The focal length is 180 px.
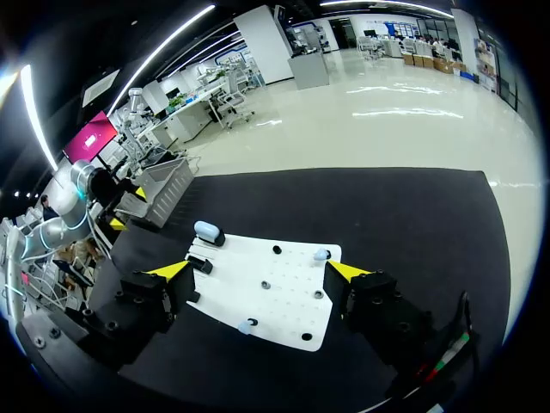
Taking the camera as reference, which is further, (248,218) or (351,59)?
(351,59)

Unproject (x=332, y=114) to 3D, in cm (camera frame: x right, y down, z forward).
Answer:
(90.6, -116.8, 212.7)

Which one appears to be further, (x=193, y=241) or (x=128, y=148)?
(x=128, y=148)

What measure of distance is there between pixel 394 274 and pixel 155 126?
4.334 meters

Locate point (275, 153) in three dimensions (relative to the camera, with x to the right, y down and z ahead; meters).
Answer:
(0.119, -0.525, 1.973)

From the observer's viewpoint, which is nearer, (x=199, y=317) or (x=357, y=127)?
(x=199, y=317)

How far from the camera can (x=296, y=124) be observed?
2.275m

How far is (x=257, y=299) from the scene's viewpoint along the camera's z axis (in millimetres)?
243

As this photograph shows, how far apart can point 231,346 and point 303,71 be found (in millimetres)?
4120

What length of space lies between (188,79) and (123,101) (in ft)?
7.624

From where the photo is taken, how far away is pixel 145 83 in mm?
4168

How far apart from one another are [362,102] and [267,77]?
3.344 m

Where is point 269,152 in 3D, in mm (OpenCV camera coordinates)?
(54, -551, 2032)

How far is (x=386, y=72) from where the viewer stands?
107.86 inches

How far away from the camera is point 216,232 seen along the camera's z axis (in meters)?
0.313

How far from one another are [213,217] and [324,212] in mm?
246

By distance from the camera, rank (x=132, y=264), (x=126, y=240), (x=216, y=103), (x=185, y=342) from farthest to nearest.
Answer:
(x=216, y=103), (x=126, y=240), (x=132, y=264), (x=185, y=342)

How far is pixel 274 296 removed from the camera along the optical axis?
0.238 meters

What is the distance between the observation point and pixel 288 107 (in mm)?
2843

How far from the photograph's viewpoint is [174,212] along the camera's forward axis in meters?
0.490

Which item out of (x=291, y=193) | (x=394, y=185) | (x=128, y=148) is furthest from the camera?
(x=128, y=148)

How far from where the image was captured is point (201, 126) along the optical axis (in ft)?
12.438

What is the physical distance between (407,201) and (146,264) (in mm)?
604
